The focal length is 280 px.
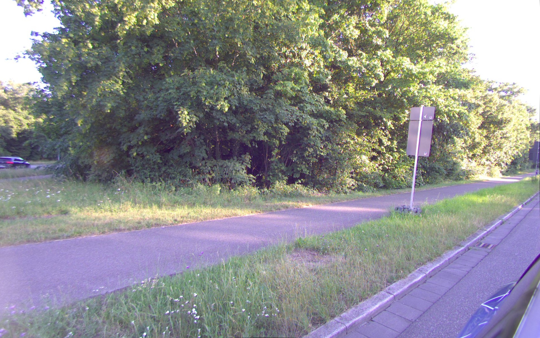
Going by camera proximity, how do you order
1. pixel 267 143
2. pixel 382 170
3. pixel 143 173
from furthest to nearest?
pixel 382 170 → pixel 267 143 → pixel 143 173

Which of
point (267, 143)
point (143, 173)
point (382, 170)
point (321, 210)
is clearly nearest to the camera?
point (321, 210)

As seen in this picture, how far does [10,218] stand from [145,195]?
3.45 m

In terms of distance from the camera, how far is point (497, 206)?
29.6 feet

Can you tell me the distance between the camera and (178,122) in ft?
27.4

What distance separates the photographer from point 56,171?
40.2 ft

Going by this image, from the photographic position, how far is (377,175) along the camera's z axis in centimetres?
1379

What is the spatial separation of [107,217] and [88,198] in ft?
8.50

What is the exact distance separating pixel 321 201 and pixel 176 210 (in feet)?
15.9

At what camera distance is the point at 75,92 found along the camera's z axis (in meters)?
8.82

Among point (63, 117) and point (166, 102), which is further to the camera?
point (63, 117)

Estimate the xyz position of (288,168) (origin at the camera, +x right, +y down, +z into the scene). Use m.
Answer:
(1.00, 0.13, 12.38)

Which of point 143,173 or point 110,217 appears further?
point 143,173

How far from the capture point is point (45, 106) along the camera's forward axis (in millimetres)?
14307

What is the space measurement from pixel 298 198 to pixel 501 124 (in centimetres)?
3188

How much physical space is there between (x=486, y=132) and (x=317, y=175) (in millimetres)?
26710

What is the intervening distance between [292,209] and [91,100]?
6.59 meters

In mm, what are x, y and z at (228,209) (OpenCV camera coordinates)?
(-996, 1116, 7413)

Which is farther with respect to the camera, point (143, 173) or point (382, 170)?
point (382, 170)

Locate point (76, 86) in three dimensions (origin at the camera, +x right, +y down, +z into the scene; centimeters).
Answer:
(-582, -233, 857)

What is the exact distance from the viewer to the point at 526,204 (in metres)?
11.2

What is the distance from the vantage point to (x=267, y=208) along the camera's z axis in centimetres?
792

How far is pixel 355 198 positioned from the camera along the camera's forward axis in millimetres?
10779
